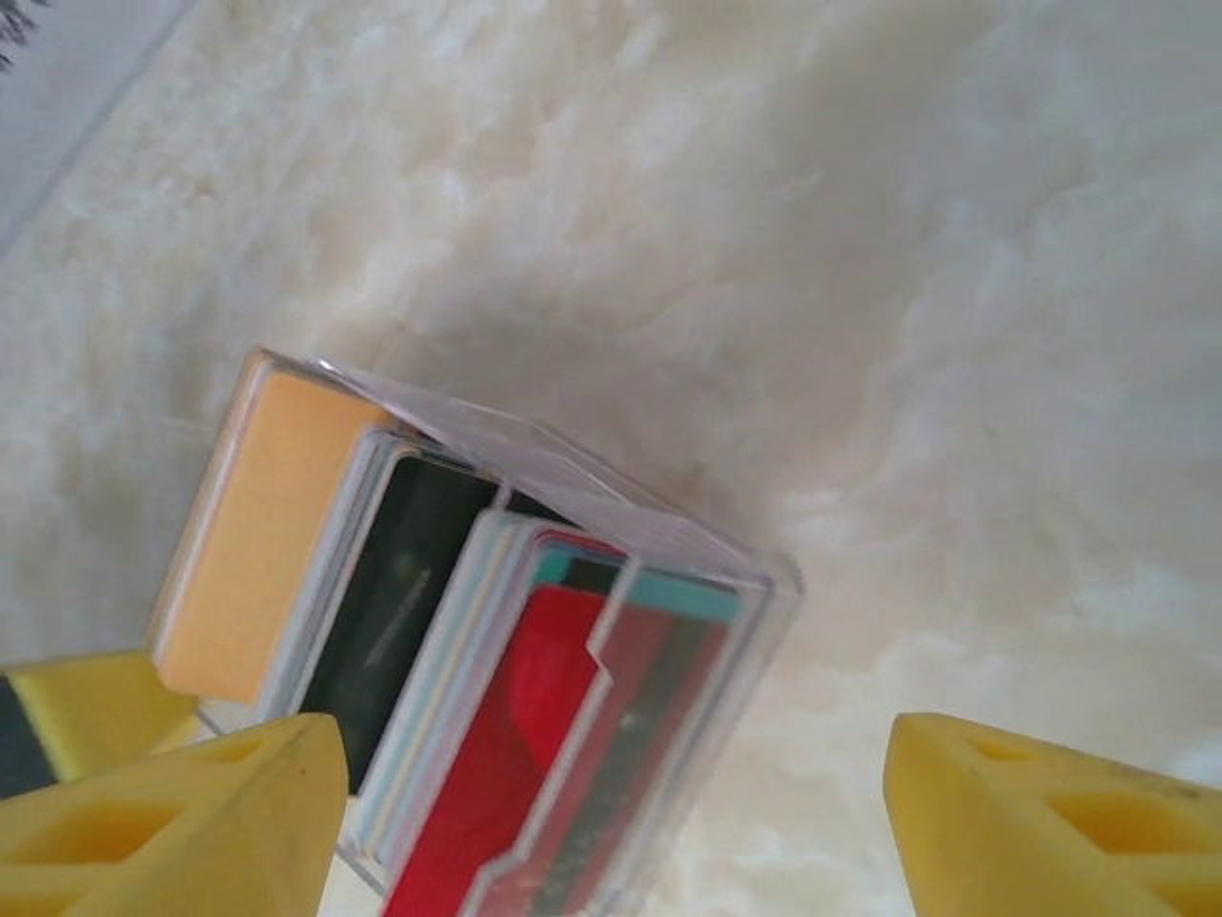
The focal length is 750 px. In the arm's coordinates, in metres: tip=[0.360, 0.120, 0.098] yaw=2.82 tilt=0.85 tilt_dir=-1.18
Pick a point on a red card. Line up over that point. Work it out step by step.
Red card: at (506, 765)
Where the gripper would land: (856, 675)
Gap right in the picture ≈ -0.051 m
Gap up in the picture ≈ -0.015 m
Picture right, in the arm's axes = (cos(yaw), sin(yaw)) = (cos(2.82), sin(2.82)) = (-0.949, 0.316)
Picture up, in the arm's axes = (-sin(yaw), cos(yaw)) = (-0.316, -0.949)
Move = gap right × picture right + gap up × picture up = -0.051 × (-0.949, 0.316) + (-0.015) × (-0.316, -0.949) = (0.053, -0.002) m
Target = tip + move = (0.360, 0.120) + (0.053, -0.002) = (0.413, 0.118) m
Distance to move = √(0.053² + (-0.002)²) = 0.053 m
Lined up to begin with (within 0.02 m)? 0.053 ≥ 0.02, so no
